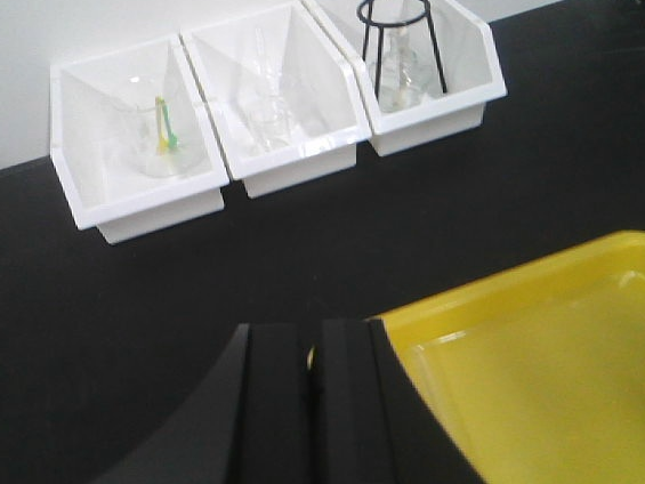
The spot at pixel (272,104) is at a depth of 731mm.
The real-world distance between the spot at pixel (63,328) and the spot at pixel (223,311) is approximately 155mm.
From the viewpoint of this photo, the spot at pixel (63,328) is 536mm away.
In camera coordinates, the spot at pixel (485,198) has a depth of 588mm.
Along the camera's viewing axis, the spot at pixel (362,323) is 114mm out.
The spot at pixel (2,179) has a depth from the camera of 703mm.
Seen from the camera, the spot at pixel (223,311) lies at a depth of 528mm.
